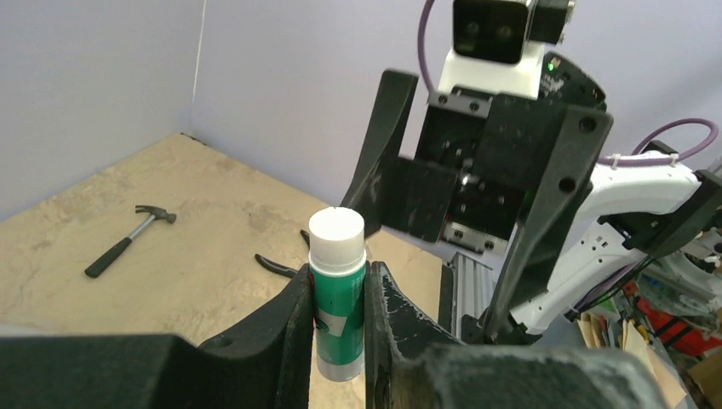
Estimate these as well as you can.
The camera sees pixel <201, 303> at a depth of 55.8 cm.
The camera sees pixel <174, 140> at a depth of 83.7 cm.
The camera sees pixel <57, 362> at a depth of 3.2 cm.
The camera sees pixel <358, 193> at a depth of 19.7 cm.
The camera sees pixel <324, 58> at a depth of 74.7 cm.
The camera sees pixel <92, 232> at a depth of 57.7 cm.
